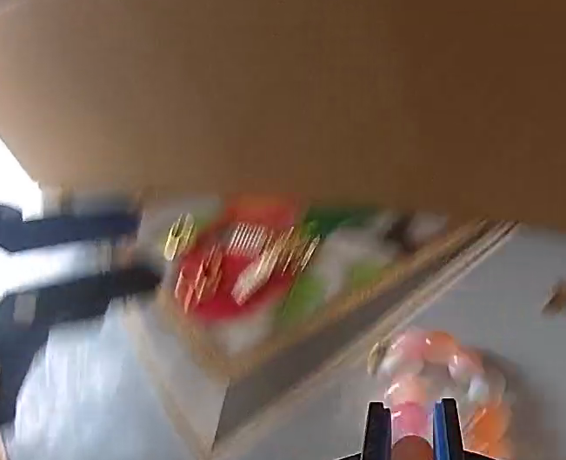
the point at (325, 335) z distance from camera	16.7 cm
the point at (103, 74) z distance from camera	17.9 cm
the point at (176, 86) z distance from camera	17.1 cm
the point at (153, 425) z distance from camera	16.6 cm
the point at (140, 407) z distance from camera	17.3 cm
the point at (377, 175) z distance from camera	17.2 cm
